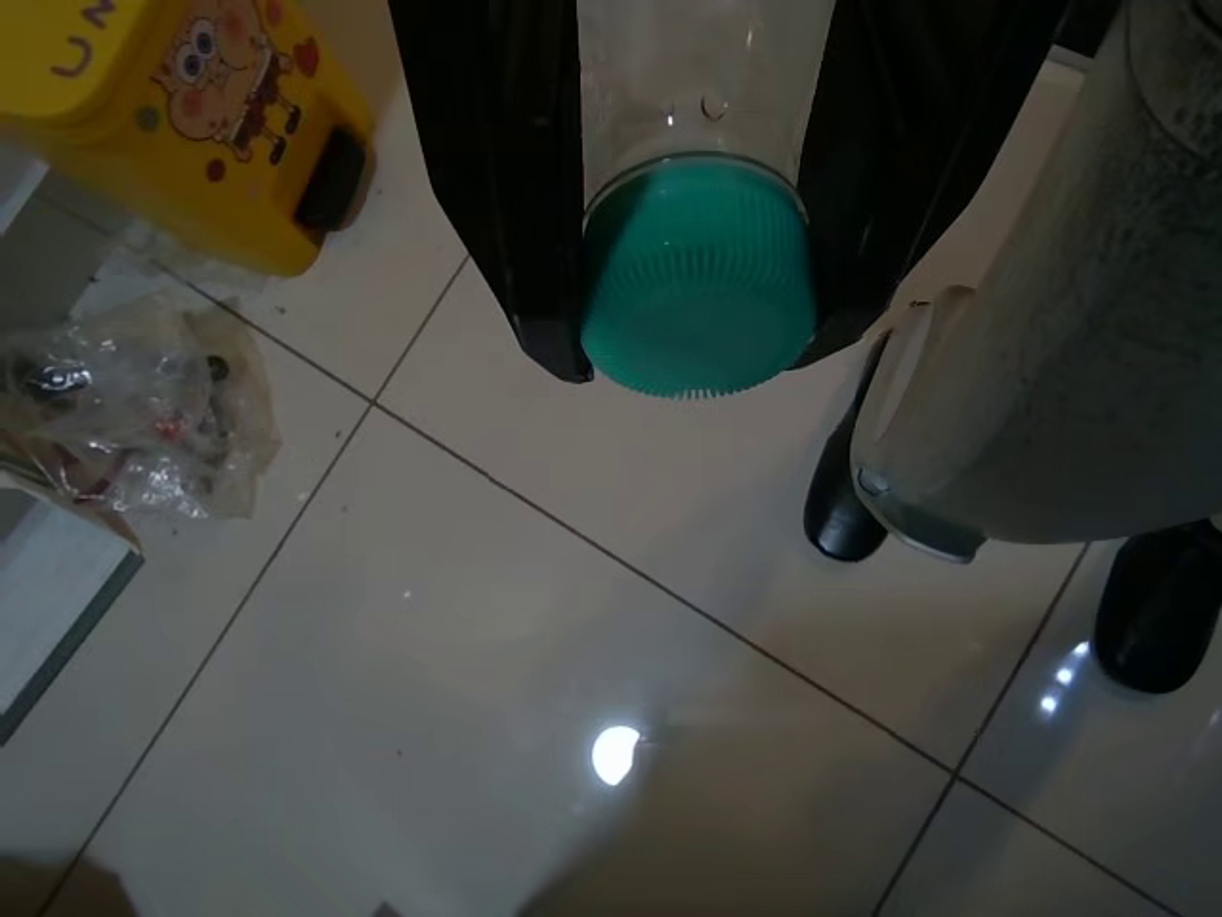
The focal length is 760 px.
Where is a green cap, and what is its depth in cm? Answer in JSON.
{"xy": [699, 281], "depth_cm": 7.9}
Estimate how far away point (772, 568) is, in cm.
58.8
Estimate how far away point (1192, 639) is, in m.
0.526
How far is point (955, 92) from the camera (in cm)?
6.4
